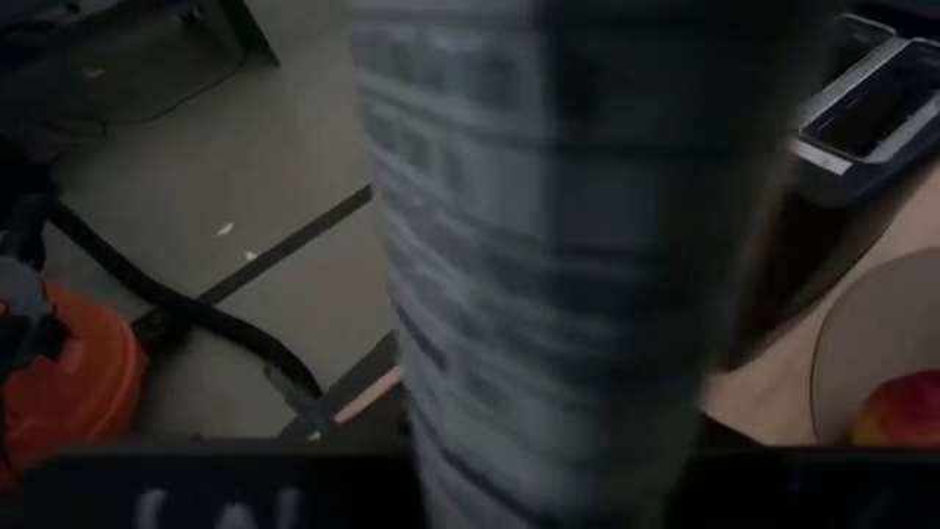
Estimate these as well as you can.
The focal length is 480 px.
Looking down the gripper's axis, the fingertips are behind the red apple by 4 inches.
The side of the gripper that the red apple is on is the right.
In my own camera frame, to point at the red apple I have to go down.
